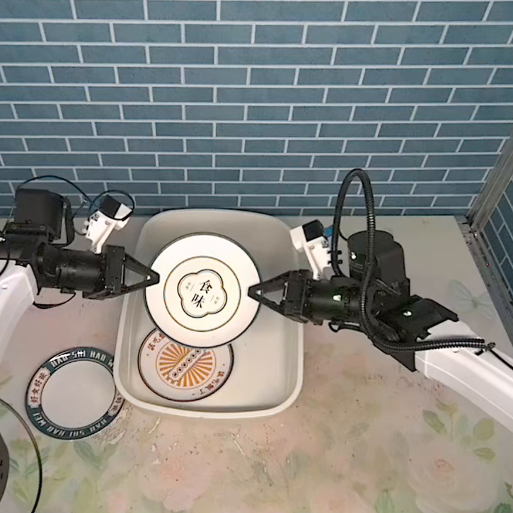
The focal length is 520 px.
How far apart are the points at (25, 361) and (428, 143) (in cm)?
93.8
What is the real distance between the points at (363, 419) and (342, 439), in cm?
5.7
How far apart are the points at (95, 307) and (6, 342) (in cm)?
51.9
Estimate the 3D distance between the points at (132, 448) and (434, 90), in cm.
88.0
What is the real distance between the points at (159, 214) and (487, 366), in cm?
73.8
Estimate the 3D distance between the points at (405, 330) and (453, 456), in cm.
41.6
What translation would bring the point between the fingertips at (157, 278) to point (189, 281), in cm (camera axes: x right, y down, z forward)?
5.0, 0.5, 0.2
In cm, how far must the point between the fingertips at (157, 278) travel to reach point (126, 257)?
6.6
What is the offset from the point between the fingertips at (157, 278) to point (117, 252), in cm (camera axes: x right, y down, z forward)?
-4.7, -3.8, -7.3
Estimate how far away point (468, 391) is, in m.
0.551
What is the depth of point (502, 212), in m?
1.198
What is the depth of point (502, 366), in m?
0.532
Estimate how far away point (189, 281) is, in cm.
79.7
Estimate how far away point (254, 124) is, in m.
1.072
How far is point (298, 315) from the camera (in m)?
0.713
